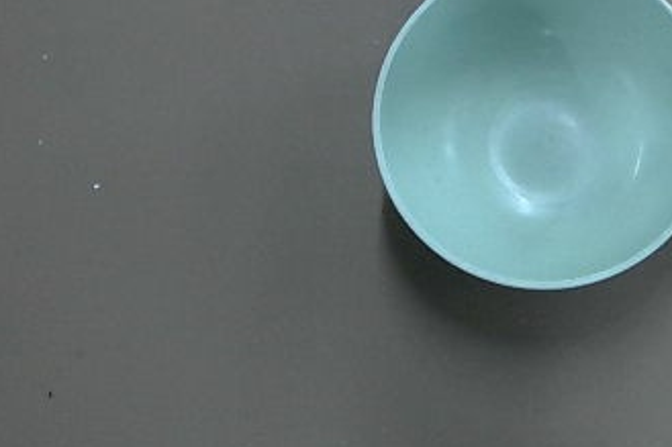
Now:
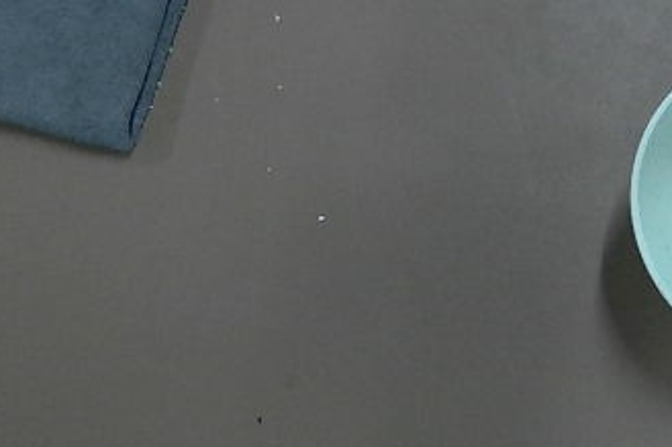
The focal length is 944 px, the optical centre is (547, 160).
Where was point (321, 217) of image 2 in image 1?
[96, 185]
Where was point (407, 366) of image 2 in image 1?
[192, 326]
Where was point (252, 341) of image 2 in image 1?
[36, 317]
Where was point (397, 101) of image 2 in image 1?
[164, 59]
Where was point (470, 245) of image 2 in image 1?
[248, 198]
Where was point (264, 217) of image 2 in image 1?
[38, 191]
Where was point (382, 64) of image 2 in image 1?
[146, 23]
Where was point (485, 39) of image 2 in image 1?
out of view
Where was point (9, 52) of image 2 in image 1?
out of view
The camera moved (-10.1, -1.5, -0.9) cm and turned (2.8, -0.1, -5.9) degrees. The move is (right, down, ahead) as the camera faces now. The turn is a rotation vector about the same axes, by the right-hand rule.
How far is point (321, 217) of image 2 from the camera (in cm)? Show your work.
Match in image 1: (96, 185)
Lens distortion: small
Without the rotation = (96, 185) rotated by (-2.8, 0.1, 5.9) degrees = (95, 185)
Parallax in x = 95 - 321 = -226 px
Pixels from centre = 95 - 547 = -452 px
Depth = (focal length * move right - pixels from centre * move ahead) / parallax = (944 * (-10.1) - (-452) * (-0.9)) / (-226) = (-9534.4 - 406.8) / (-226) = -9941.2 / (-226) = 44.0 cm
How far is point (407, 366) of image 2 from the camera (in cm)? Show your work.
Match in image 1: (192, 326)
Lens distortion: small
Without the rotation = (192, 326) rotated by (-2.8, 0.1, 5.9) degrees = (173, 336)
Parallax in x = 173 - 407 = -234 px
Pixels from centre = 173 - 547 = -374 px
Depth = (focal length * move right - pixels from centre * move ahead) / parallax = (944 * (-10.1) - (-374) * (-0.9)) / (-234) = (-9534.4 - 336.6) / (-234) = -9871 / (-234) = 42.2 cm
